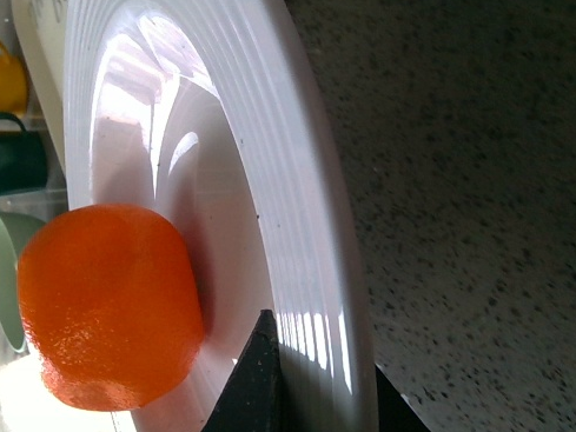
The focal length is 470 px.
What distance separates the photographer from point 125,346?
0.136 metres

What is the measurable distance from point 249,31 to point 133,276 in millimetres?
93

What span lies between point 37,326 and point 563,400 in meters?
0.158

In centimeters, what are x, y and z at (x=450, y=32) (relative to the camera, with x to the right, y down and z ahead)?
(5.2, -5.8, 15.2)

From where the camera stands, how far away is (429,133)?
16.2cm

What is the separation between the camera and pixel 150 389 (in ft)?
0.470

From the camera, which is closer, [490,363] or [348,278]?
[348,278]

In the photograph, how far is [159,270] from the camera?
0.142 meters

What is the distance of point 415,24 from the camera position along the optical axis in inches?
6.28

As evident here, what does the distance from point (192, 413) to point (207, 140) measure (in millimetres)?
99

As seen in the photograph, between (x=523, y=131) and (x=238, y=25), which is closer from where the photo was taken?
(x=238, y=25)

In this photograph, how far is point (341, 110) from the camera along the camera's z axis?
0.186m

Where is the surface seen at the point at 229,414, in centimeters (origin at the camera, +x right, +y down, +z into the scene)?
(-0.9, 2.9, 6.8)

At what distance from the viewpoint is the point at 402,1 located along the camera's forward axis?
16.2 centimetres

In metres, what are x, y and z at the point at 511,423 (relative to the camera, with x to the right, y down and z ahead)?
(0.073, 0.068, 0.155)

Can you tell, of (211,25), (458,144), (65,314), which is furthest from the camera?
(458,144)

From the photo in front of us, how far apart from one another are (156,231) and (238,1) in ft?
0.310

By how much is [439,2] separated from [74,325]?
0.150m

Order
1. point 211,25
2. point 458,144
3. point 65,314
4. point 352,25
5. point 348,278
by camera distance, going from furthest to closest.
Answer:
point 352,25
point 458,144
point 65,314
point 211,25
point 348,278

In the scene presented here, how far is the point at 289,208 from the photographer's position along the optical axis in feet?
0.218

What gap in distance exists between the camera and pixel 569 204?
5.30 inches

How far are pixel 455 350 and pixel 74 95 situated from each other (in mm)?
173

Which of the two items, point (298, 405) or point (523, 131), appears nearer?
point (298, 405)
